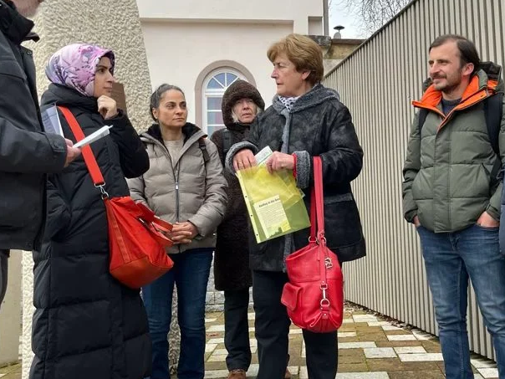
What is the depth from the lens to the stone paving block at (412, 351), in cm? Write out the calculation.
Opposite edges: (395, 352), (426, 350)
Physical span across the view: about 23.4 cm
Span in pixels = sqrt((426 - 395)^2 + (352 - 350)^2) = 31 px
Focal length: about 620 px
Distance = focal length * physical span / span in pixels = 620 * 23.4 / 31 = 468.0 cm
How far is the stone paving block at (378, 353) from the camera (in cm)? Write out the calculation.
Opposite edges: (364, 353), (395, 352)
Physical span across the view: about 23.8 cm
Span in pixels = sqrt((395 - 364)^2 + (353 - 352)^2) = 31 px
Distance = focal length * physical span / span in pixels = 620 * 23.8 / 31 = 476.0 cm
